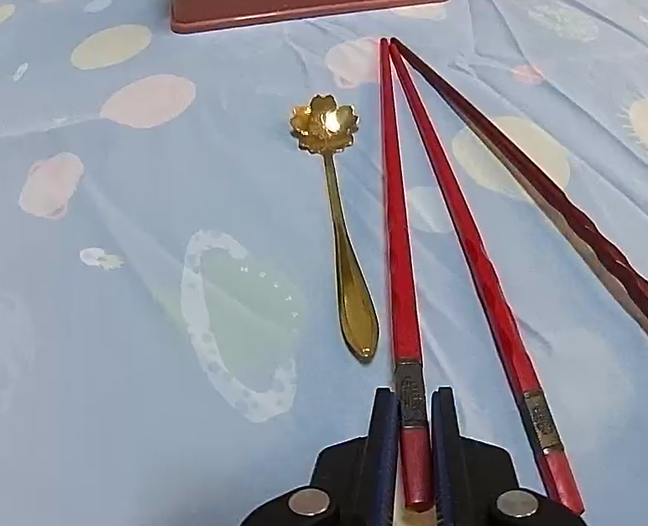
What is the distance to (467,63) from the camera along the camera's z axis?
0.824ft

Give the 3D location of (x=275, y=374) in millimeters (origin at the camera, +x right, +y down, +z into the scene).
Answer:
(-15, 33, 150)

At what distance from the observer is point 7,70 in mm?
274

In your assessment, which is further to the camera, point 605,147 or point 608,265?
point 605,147

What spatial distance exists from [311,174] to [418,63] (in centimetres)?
9.7

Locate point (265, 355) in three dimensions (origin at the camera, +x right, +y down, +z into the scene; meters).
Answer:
(-0.018, 0.028, 0.154)

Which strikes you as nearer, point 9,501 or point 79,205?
point 9,501

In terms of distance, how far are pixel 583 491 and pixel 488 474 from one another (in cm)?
6.5

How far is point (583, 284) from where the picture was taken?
0.165 metres

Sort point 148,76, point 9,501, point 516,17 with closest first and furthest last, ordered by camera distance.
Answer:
1. point 9,501
2. point 148,76
3. point 516,17

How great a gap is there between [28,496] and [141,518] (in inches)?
1.56

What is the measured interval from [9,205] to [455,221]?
190 mm

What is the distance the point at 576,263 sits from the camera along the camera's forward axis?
17.0 cm

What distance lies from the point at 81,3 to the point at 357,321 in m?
0.337

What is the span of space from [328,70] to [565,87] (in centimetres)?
12.4

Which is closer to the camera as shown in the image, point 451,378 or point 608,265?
point 451,378

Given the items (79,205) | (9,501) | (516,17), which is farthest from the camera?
(516,17)

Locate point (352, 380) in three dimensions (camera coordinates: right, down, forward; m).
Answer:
(0.008, 0.034, 0.148)

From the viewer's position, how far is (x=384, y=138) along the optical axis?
0.693ft

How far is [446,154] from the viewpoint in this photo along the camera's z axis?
0.206 meters

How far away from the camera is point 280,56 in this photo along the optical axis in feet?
0.841

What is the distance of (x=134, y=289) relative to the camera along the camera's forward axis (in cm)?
17.0

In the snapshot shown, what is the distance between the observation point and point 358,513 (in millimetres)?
74
